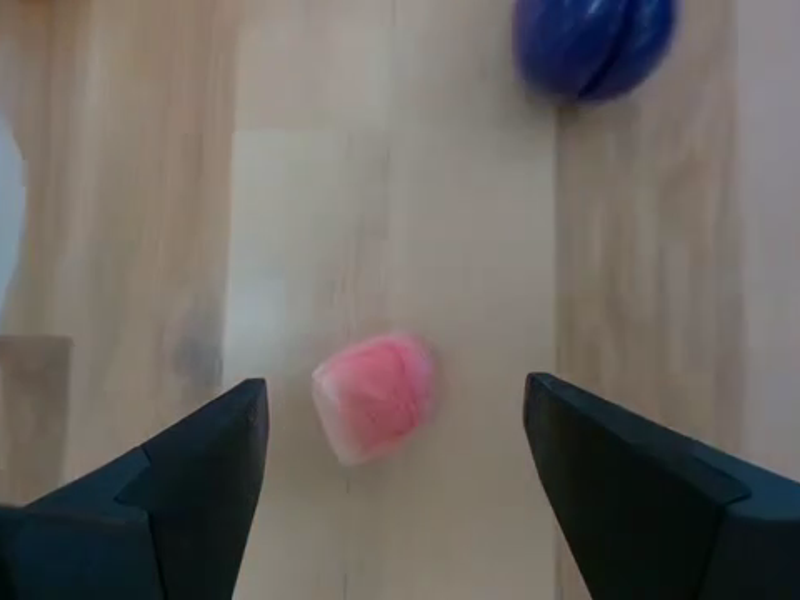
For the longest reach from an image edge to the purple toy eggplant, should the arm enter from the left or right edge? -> Left.
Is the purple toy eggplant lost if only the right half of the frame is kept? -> No.
